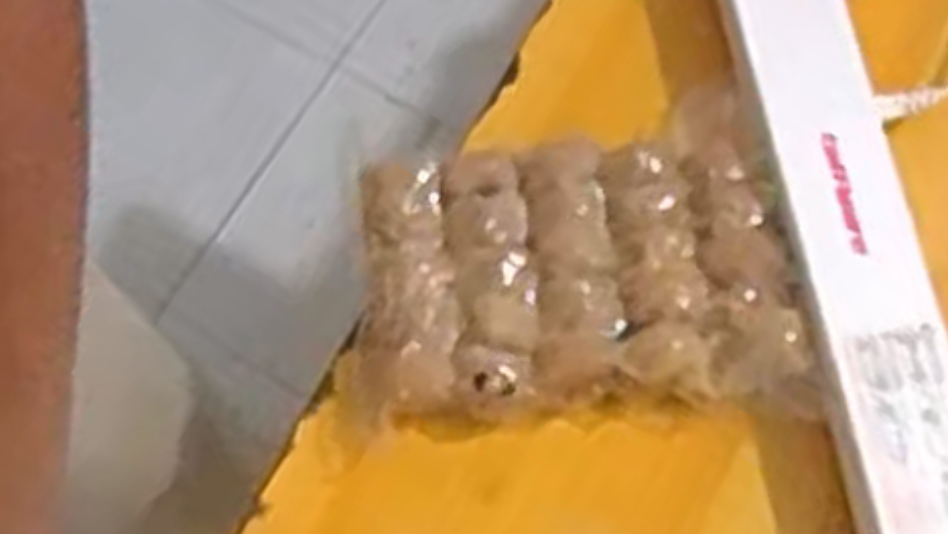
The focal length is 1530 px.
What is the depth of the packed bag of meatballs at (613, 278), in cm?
71.2
